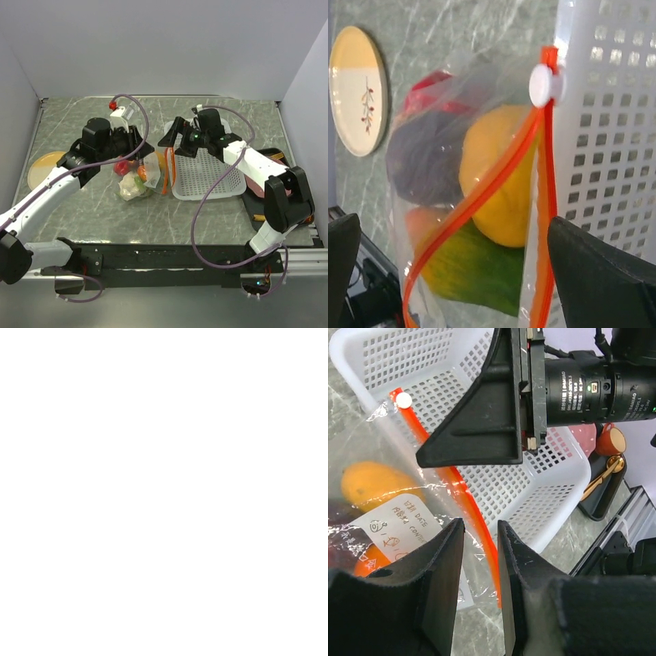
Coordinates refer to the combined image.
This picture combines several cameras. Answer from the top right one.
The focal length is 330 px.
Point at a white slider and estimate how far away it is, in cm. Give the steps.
Pixel: (546, 85)
Edges: (539, 108), (550, 67)
Span in pixels = √((550 − 539)² + (108 − 67)²) = 42 px
True span ≈ 1.9 cm
Depth = focal length × true span ÷ span in pixels = 330 × 1.9 ÷ 42 = 14.9 cm
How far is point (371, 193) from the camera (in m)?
0.60
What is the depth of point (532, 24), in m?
0.28
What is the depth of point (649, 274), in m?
0.08
